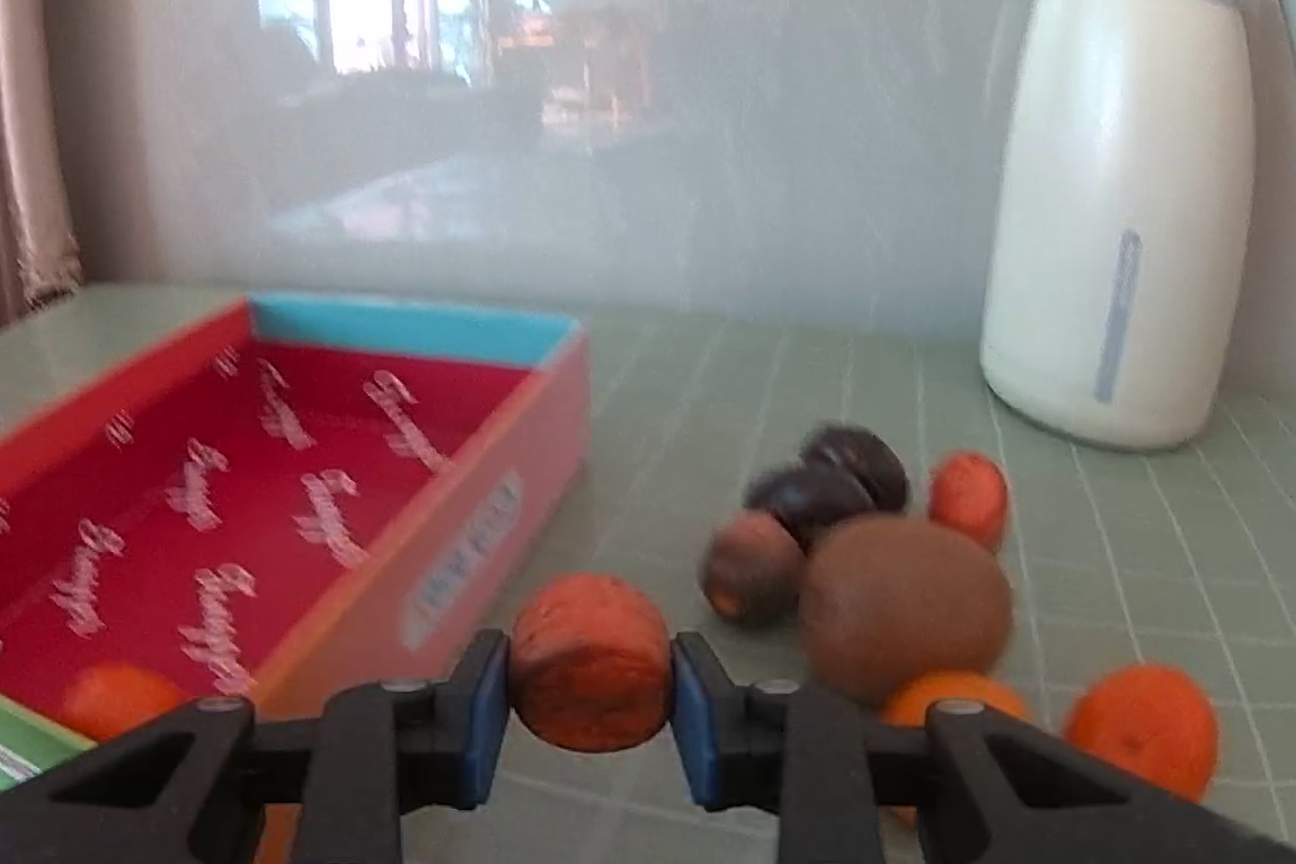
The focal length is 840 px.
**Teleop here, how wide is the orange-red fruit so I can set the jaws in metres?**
0.021

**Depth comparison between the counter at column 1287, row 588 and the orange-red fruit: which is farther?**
counter

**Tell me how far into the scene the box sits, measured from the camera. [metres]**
0.231

